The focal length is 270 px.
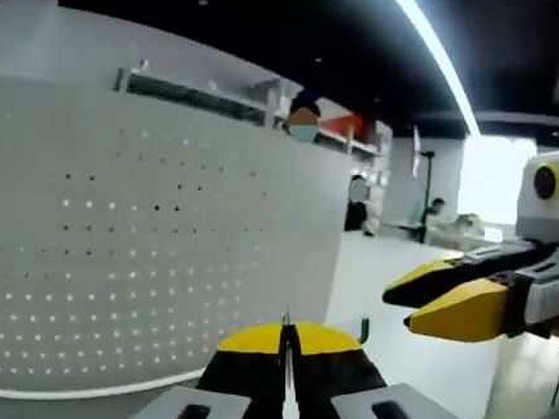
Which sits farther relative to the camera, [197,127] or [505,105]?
[505,105]

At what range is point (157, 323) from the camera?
29.5 centimetres

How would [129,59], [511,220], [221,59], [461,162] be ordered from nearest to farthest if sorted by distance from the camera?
[129,59] < [221,59] < [511,220] < [461,162]

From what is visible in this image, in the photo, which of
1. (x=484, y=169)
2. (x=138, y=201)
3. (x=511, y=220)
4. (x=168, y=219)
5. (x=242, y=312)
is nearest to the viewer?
(x=138, y=201)

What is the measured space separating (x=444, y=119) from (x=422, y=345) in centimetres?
512.2

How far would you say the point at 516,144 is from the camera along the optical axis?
3.529m

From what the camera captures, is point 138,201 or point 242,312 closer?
point 138,201

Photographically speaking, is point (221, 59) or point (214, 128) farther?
point (221, 59)

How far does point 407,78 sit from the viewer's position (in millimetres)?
3263

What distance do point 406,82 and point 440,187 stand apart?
2197 millimetres

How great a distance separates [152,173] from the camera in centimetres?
26.9

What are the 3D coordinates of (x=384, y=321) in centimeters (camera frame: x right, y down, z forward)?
(25.7, 28.0, 59.9)

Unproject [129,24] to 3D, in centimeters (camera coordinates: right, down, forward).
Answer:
(-154.8, -185.5, 198.2)

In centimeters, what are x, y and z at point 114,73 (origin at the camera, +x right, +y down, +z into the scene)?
(-160.8, -128.9, 203.0)

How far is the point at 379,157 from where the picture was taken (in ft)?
15.001

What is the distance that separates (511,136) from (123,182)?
18.970 ft

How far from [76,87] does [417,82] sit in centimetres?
420.6

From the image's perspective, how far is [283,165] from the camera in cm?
39.9

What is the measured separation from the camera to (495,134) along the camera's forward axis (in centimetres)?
381.3

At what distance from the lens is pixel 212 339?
0.357m

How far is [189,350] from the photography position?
333mm

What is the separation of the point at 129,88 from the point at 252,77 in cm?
162.2
